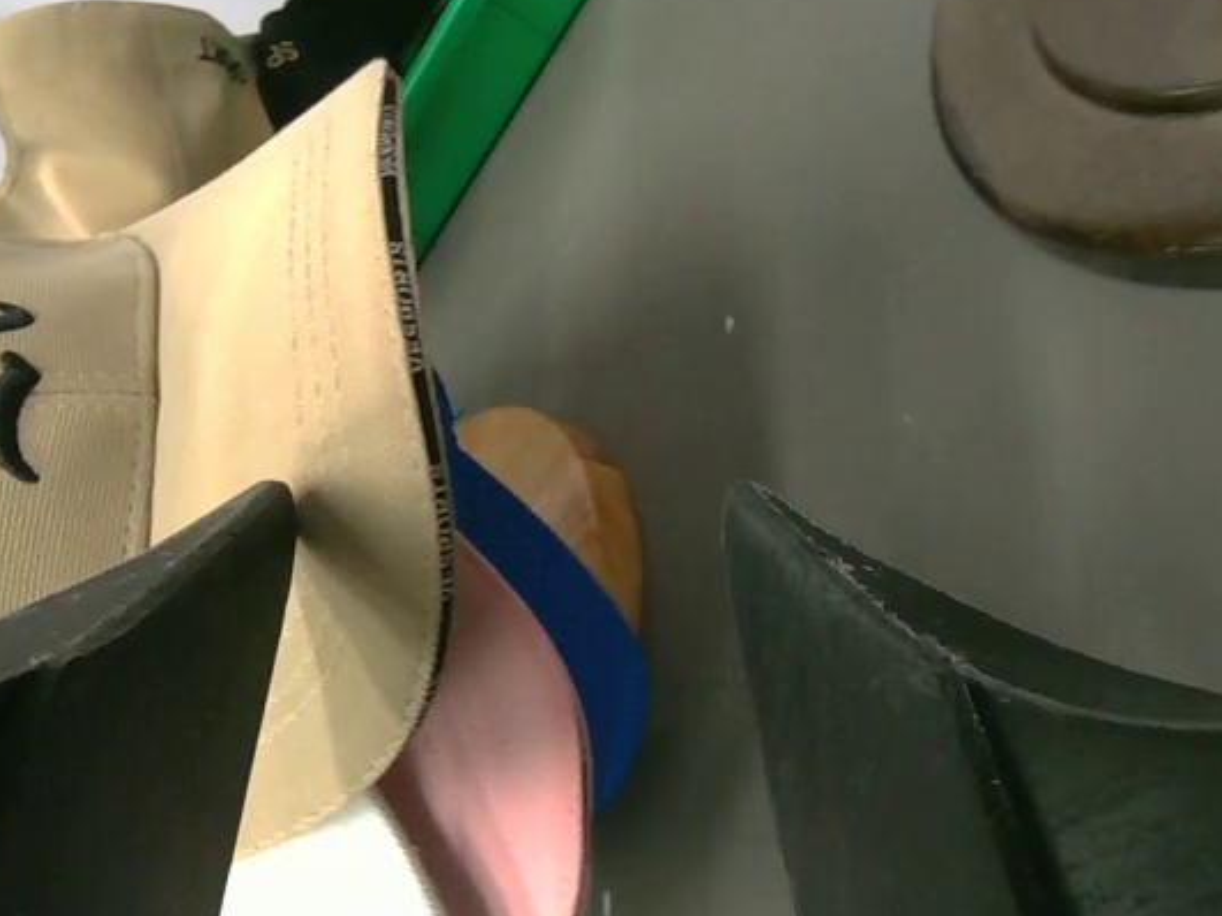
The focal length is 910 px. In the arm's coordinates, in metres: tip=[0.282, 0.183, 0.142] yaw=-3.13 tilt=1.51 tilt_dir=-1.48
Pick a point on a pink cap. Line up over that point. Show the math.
Pink cap: pixel (486, 751)
Where the gripper would land: (508, 500)
Gap right in the image ≈ -0.036 m
Gap up in the image ≈ -0.031 m
Image right, in the arm's axes = (cos(yaw), sin(yaw)) = (cos(-3.13), sin(-3.13)) = (-1.000, -0.012)
Image up, in the arm's axes = (-sin(yaw), cos(yaw)) = (0.012, -1.000)
Move = gap right · image right + gap up · image up = -0.036 · (-1.000, -0.012) + (-0.031) · (0.012, -1.000) = (0.036, 0.031) m
Goal = tip + move = (0.282, 0.183) + (0.036, 0.031) = (0.318, 0.214) m
Length of the move = √(0.036² + 0.031²) = 0.048 m
Lined up to begin with (within 0.02 m)? 0.048 ≥ 0.02, so no
